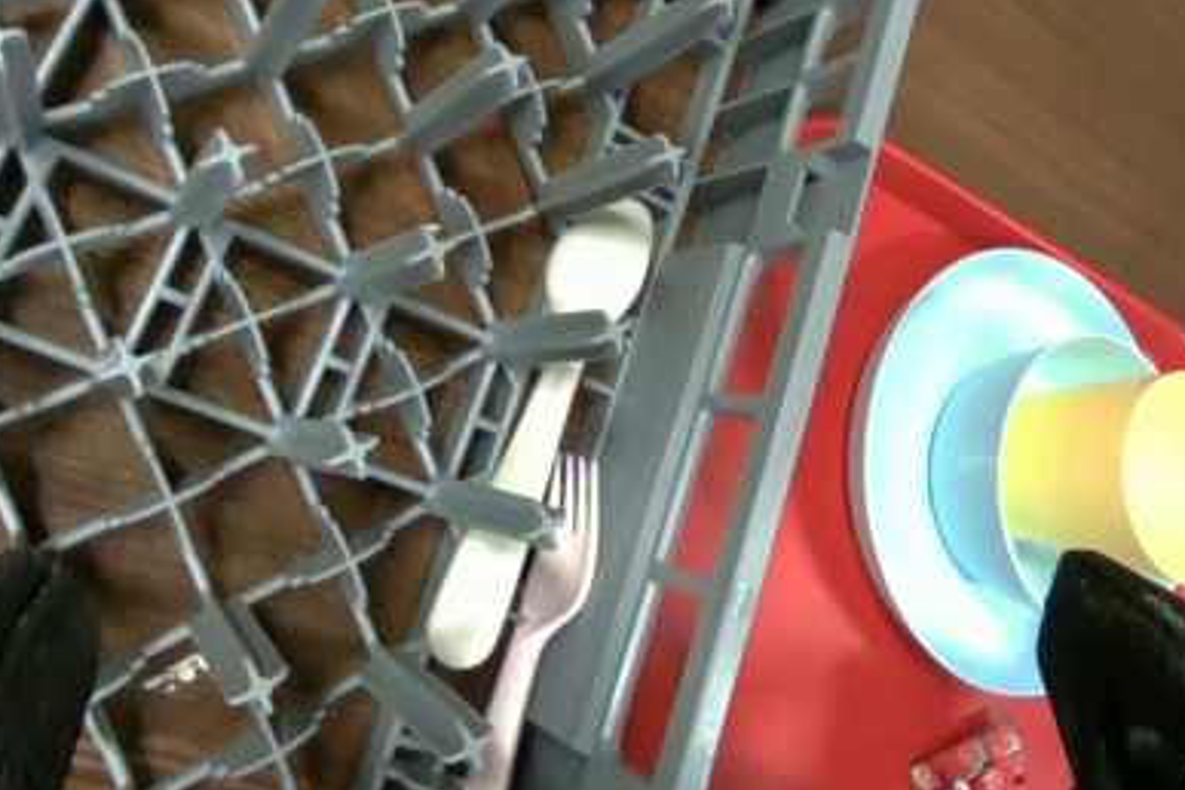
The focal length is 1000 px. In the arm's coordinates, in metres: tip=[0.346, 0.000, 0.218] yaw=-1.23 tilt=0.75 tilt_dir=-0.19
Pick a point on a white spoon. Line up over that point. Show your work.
White spoon: pixel (598, 264)
Spot straight below the gripper: (236, 476)
Gap right in the image ≈ 0.109 m
Gap up in the image ≈ 0.070 m
Image right, in the arm's axes = (cos(yaw), sin(yaw)) = (cos(-1.23), sin(-1.23)) = (0.334, -0.942)
Image up, in the arm's axes = (-sin(yaw), cos(yaw)) = (0.942, 0.334)
Move = gap right × image right + gap up × image up = 0.109 × (0.334, -0.942) + 0.070 × (0.942, 0.334) = (0.102, -0.079) m
Target = tip + move = (0.346, 0.000) + (0.102, -0.079) = (0.448, -0.079) m
Length of the move = √(0.102² + (-0.079)²) = 0.129 m
Lined up before moving (within 0.02 m)? 0.129 ≥ 0.02, so no
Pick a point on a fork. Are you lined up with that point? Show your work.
Fork: pixel (555, 610)
Spot straight below the gripper: (236, 476)
Gap right in the image ≈ 0.093 m
Gap up in the image ≈ -0.039 m
Image right, in the arm's axes = (cos(yaw), sin(yaw)) = (cos(-1.23), sin(-1.23)) = (0.334, -0.942)
Image up, in the arm's axes = (-sin(yaw), cos(yaw)) = (0.942, 0.334)
Move = gap right × image right + gap up × image up = 0.093 × (0.334, -0.942) + (-0.039) × (0.942, 0.334) = (-0.006, -0.101) m
Target = tip + move = (0.346, 0.000) + (-0.006, -0.101) = (0.340, -0.101) m
Length of the move = √((-0.006)² + (-0.101)²) = 0.101 m
Lined up (within 0.02 m)? 0.101 ≥ 0.02, so no
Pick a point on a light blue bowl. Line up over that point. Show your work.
Light blue bowl: pixel (1011, 564)
Spot straight below the gripper: (236, 476)
Gap right in the image ≈ 0.279 m
Gap up in the image ≈ -0.034 m
Image right, in the arm's axes = (cos(yaw), sin(yaw)) = (cos(-1.23), sin(-1.23)) = (0.334, -0.942)
Image up, in the arm's axes = (-sin(yaw), cos(yaw)) = (0.942, 0.334)
Move = gap right × image right + gap up × image up = 0.279 × (0.334, -0.942) + (-0.034) × (0.942, 0.334) = (0.061, -0.274) m
Target = tip + move = (0.346, 0.000) + (0.061, -0.274) = (0.407, -0.274) m
Length of the move = √(0.061² + (-0.274)²) = 0.281 m
Lined up before moving (within 0.02 m)? 0.281 ≥ 0.02, so no
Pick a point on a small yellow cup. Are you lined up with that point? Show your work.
Small yellow cup: pixel (1128, 451)
Spot straight below the gripper: (236, 476)
Gap right in the image ≈ 0.283 m
Gap up in the image ≈ 0.010 m
Image right, in the arm's axes = (cos(yaw), sin(yaw)) = (cos(-1.23), sin(-1.23)) = (0.334, -0.942)
Image up, in the arm's axes = (-sin(yaw), cos(yaw)) = (0.942, 0.334)
Move = gap right × image right + gap up × image up = 0.283 × (0.334, -0.942) + 0.010 × (0.942, 0.334) = (0.104, -0.263) m
Target = tip + move = (0.346, 0.000) + (0.104, -0.263) = (0.450, -0.263) m
Length of the move = √(0.104² + (-0.263)²) = 0.283 m
Lined up (within 0.02 m)? 0.283 ≥ 0.02, so no
